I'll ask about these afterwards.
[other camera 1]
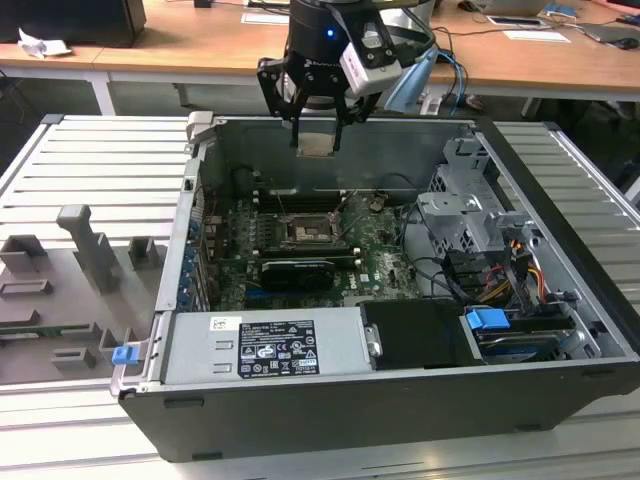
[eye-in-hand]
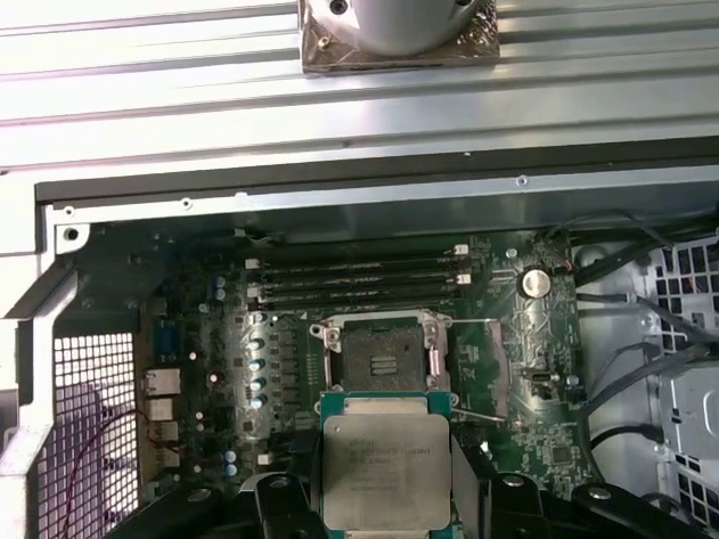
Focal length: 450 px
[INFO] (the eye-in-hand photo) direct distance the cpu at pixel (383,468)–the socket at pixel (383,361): 16.9 cm
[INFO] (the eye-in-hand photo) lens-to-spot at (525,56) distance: 36.8 cm
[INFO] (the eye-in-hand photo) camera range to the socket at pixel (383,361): 32.2 cm
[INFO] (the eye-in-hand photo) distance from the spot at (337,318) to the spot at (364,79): 19.6 cm
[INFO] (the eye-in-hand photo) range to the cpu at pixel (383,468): 15.3 cm
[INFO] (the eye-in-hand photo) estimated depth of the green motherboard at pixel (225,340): 32.7 cm
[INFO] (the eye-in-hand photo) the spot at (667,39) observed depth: 36.6 cm
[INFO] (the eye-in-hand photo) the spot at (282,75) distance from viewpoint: 37.2 cm
